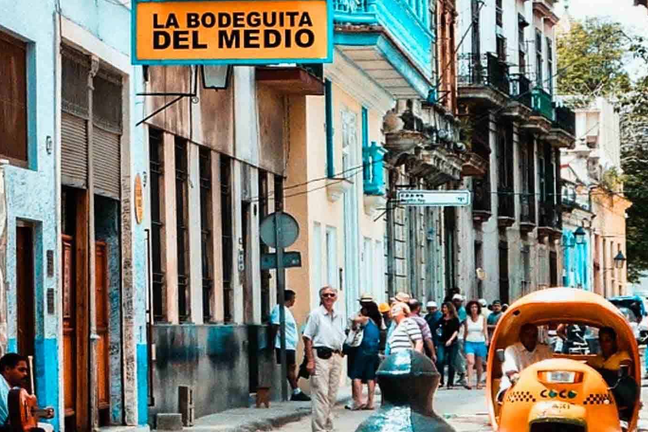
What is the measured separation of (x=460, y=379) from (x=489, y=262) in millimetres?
16780

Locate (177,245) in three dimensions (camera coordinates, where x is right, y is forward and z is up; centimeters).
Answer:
(-169, 2252, -34)

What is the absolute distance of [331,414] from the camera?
65.5 feet

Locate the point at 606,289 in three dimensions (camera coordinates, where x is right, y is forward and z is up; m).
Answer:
(10.43, 72.21, -2.69)

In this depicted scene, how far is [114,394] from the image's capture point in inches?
759

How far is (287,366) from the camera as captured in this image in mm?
27410

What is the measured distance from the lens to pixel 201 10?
17941 mm

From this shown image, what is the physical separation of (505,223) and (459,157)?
818 centimetres

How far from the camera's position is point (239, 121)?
25.8m

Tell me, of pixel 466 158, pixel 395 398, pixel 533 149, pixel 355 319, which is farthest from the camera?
pixel 533 149

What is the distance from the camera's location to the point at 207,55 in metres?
17.9

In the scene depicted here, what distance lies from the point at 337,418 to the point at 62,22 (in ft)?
27.0

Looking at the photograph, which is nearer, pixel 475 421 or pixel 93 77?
pixel 93 77

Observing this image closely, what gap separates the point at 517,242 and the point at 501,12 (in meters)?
6.52

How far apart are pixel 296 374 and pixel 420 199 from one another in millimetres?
10214

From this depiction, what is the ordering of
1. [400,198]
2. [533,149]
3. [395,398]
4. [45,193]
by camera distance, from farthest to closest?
[533,149], [400,198], [45,193], [395,398]

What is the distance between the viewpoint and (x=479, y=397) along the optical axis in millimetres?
29212

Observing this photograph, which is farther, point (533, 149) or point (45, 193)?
point (533, 149)

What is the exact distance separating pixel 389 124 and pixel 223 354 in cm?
1529

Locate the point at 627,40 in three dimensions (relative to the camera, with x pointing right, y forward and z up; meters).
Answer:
(10.61, 68.52, 6.15)

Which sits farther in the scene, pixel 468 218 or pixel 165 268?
pixel 468 218

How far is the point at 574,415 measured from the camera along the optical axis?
15.5 metres

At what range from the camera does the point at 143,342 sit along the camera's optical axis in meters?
19.9
